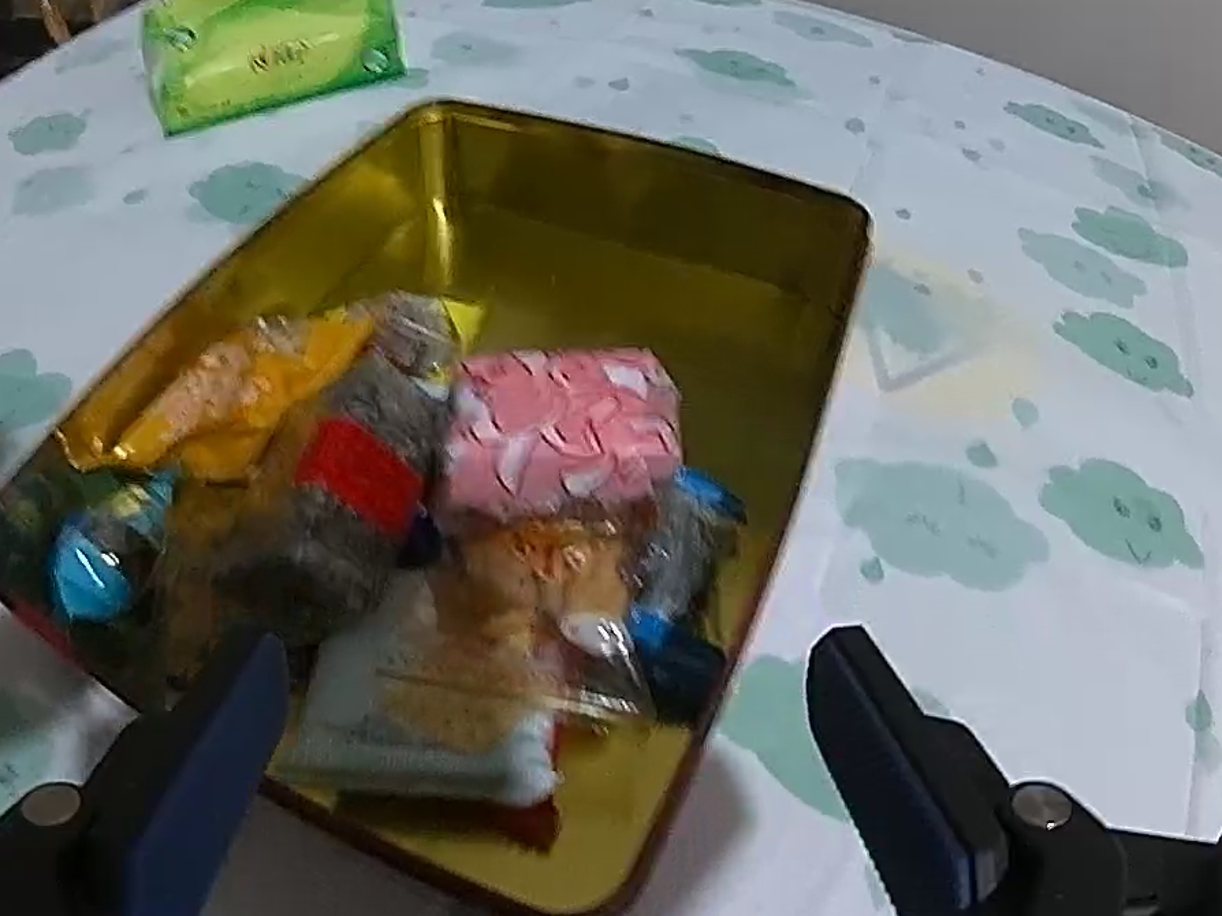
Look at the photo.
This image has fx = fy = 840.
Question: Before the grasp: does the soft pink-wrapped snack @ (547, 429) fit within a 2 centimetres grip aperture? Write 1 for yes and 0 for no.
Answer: 0

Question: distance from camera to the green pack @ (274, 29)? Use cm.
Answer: Around 38.2 centimetres.

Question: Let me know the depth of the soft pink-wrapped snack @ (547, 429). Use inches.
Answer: Around 6.4 inches.

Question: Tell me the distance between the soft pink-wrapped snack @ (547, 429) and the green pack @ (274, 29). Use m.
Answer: Around 0.325 metres.

